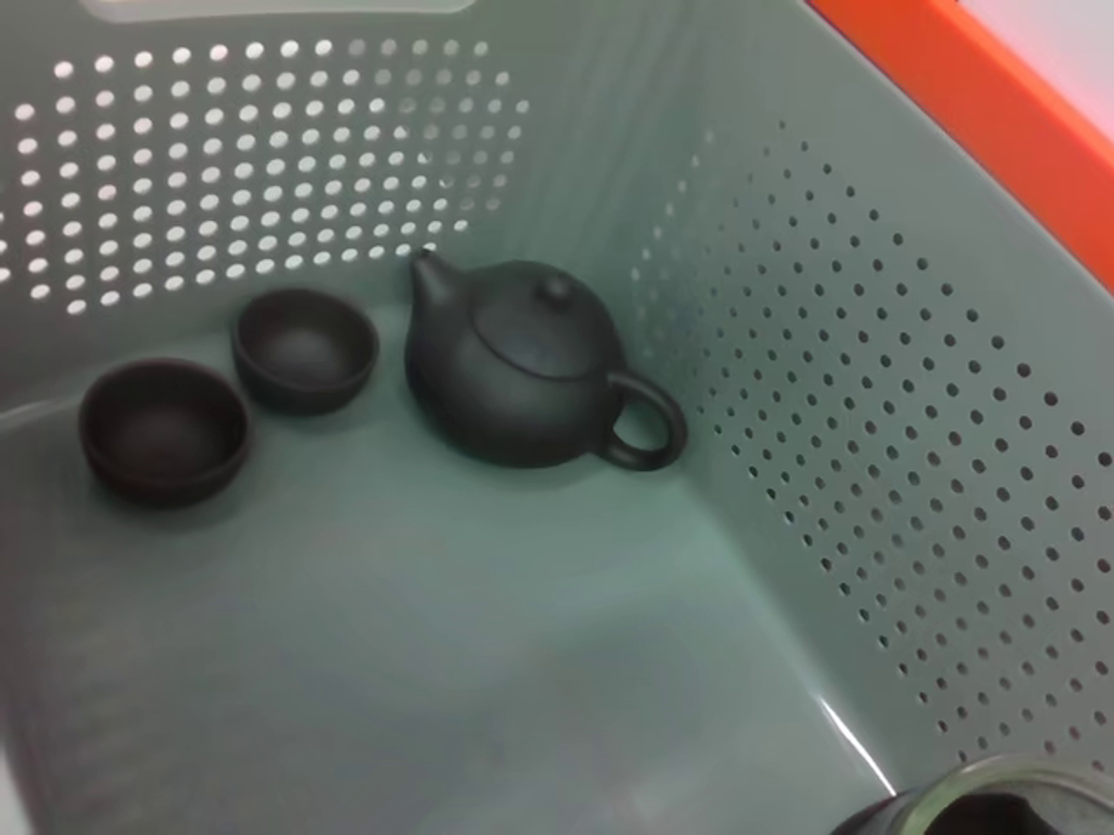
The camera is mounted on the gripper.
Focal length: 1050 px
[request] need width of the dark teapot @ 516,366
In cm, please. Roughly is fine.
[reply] 9cm
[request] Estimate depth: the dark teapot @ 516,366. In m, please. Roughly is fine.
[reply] 0.36m
